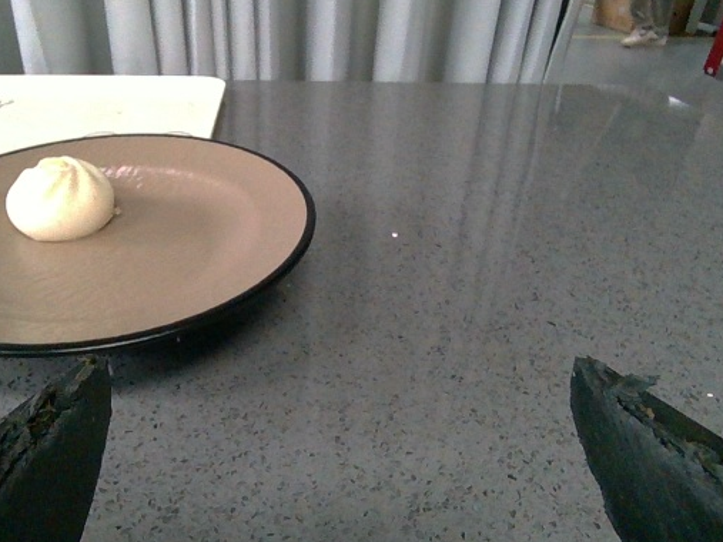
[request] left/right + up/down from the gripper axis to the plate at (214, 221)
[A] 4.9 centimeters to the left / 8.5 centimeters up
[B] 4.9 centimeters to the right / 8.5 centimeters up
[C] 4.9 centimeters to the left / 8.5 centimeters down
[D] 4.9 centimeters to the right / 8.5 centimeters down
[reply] C
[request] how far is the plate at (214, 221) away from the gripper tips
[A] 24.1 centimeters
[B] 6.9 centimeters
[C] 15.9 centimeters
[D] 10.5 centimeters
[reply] A
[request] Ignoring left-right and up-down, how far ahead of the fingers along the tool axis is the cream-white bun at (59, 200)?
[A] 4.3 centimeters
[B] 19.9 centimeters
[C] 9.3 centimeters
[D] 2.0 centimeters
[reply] B
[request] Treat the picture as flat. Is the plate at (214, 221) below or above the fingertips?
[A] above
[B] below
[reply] A
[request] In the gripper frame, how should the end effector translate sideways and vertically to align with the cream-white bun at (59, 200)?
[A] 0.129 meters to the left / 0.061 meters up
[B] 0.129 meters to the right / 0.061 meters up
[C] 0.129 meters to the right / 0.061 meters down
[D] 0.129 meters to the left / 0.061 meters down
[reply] D
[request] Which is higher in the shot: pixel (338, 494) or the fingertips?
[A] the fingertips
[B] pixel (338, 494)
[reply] A
